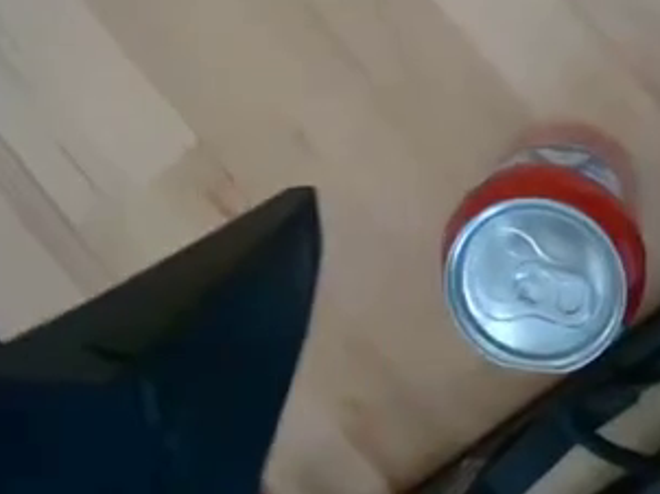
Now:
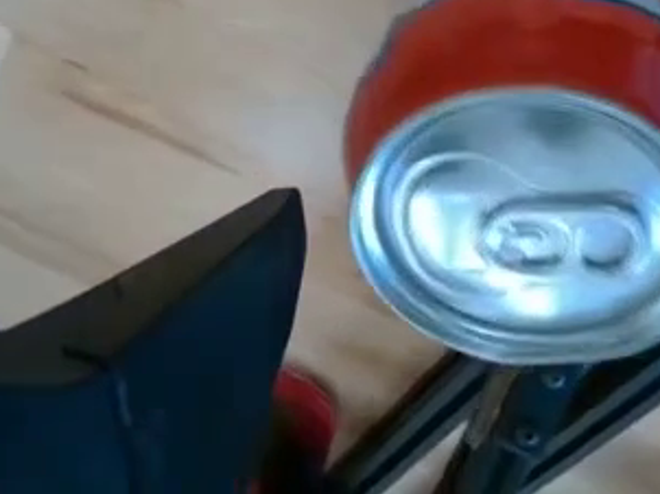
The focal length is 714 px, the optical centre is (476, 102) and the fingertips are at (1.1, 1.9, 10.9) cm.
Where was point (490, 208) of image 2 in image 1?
[524, 256]
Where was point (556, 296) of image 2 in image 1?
[534, 329]
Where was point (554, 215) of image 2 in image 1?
[551, 274]
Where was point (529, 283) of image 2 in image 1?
[525, 314]
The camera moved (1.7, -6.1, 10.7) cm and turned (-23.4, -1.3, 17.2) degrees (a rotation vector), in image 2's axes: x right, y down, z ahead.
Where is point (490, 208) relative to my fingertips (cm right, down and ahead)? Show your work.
Match in image 1: (524, 256)
Lens distortion: small
Corrected for the turn = (524, 256) rotated by (23.4, 1.3, -17.2) degrees = (540, -59)
Disparity in y = -59 - 208 = -267 px
Pixels from centre = -59 - 102 = -161 px
Depth = (focal length * move down - pixels from centre * move ahead) / disparity = (714 * (-6.1) - (-161) * 10.7) / (-267) = (-4355.4 - (-1722.7)) / (-267) = -2632.7 / (-267) = 9.9 cm
Right of the camera = (x - centre x) * depth / focal length = (490 - 476) * 9.9 / 714 = 0.2 cm
Down from the camera = (y - centre y) * depth / focal length = (208 - 102) * 9.9 / 714 = 1.5 cm
Offset = (right, down, depth) - fingertips = (0.2, 1.5, 9.9) - (1.1, 1.9, 10.9) = (-0.9, -0.4, -1.0) cm
Is that point where the fingertips would close? yes
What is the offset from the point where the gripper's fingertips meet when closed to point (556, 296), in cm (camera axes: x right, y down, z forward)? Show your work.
Match in image 1: (534, 329)
Lens distortion: small
Corrected for the turn = (534, 329) rotated by (23.4, 1.3, -17.2) degrees = (567, 6)
Disparity in y = 6 - 296 = -290 px
Pixels from centre = 6 - 102 = -96 px
Depth = (focal length * move down - pixels from centre * move ahead) / disparity = (714 * (-6.1) - (-96) * 10.7) / (-290) = (-4355.4 - (-1027.2)) / (-290) = -3328.2 / (-290) = 11.5 cm
Right of the camera = (x - centre x) * depth / focal length = (556 - 476) * 11.5 / 714 = 1.3 cm
Down from the camera = (y - centre y) * depth / focal length = (296 - 102) * 11.5 / 714 = 3.1 cm
Offset = (right, down, depth) - fingertips = (1.3, 3.1, 11.5) - (1.1, 1.9, 10.9) = (0.2, 1.2, 0.6) cm
Is that point where the fingertips would close? maybe
